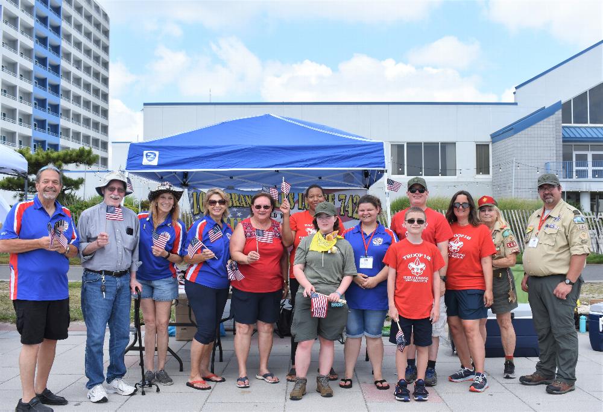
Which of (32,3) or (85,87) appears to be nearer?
(32,3)

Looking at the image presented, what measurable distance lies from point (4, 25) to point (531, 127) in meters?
47.2

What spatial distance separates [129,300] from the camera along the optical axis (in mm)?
4477

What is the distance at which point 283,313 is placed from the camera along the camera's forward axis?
19.4ft

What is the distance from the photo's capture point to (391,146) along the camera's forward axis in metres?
23.7

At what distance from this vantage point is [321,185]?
8.13m

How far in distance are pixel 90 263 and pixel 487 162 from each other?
907 inches

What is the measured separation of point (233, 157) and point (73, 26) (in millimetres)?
63487

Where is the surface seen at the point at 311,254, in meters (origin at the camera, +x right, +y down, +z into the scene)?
(0.09, 0.44, 4.42)

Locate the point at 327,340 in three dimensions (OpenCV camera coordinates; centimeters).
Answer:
(24, 124, 446)

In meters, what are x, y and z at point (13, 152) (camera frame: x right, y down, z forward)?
(-5.46, -1.02, 9.18)

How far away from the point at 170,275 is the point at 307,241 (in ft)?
4.67

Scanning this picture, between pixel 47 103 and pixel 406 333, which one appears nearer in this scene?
pixel 406 333

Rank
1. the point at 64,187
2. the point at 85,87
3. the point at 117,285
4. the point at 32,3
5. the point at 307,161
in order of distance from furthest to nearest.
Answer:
the point at 85,87 → the point at 32,3 → the point at 64,187 → the point at 307,161 → the point at 117,285

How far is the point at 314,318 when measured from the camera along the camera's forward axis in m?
4.46

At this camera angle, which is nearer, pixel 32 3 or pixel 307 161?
pixel 307 161

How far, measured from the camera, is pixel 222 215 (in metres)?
4.85

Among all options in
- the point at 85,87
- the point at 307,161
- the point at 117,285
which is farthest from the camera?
the point at 85,87

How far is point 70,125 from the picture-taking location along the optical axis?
5672cm

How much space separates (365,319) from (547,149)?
21.7 metres

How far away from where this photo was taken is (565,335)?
4539mm

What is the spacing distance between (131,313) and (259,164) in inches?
172

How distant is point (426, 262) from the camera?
14.2ft
